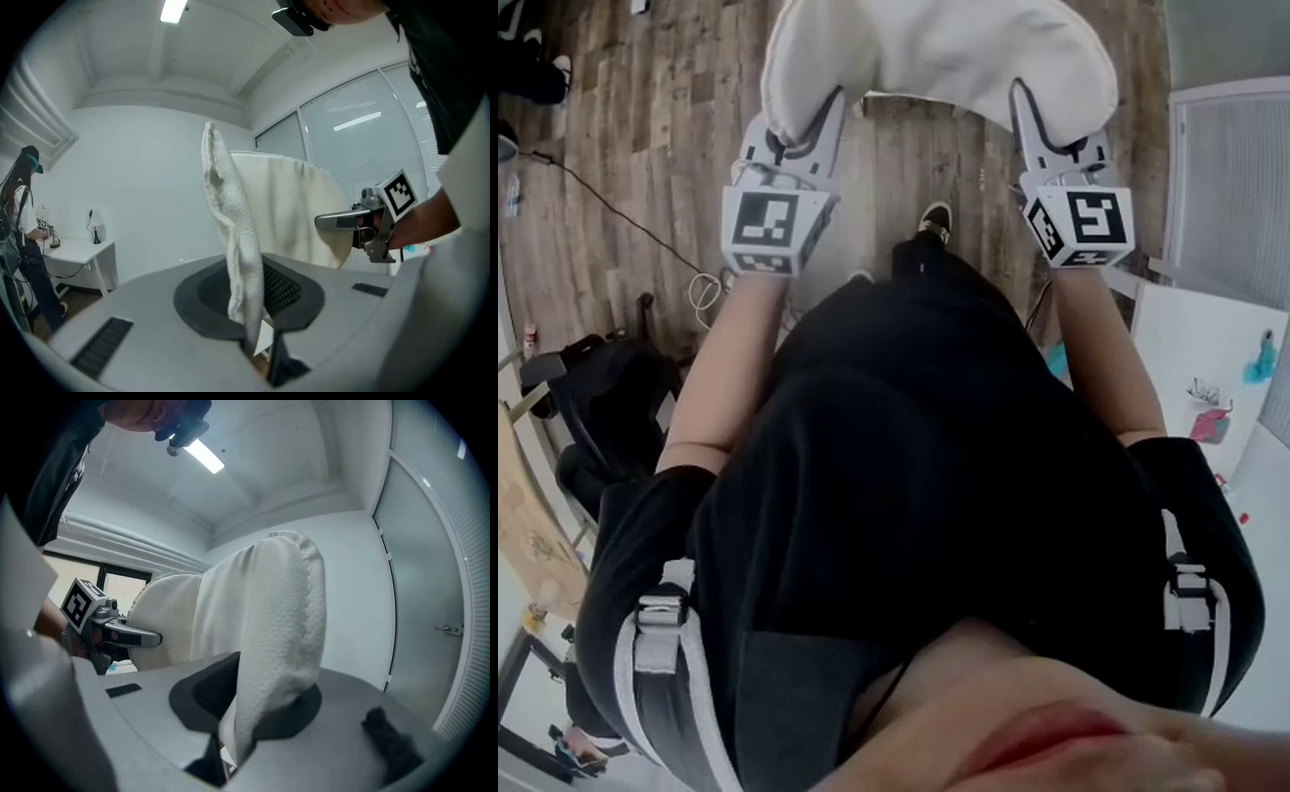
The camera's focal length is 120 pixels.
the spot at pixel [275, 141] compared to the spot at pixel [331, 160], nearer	The spot at pixel [331, 160]
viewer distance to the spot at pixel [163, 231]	1.26 metres
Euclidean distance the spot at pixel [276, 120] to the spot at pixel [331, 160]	1.08 metres
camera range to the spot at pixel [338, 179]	1.02 metres
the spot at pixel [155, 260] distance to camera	1.17 metres
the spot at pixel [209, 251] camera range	1.56 metres
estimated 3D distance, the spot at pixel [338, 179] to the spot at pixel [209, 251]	1.88 metres
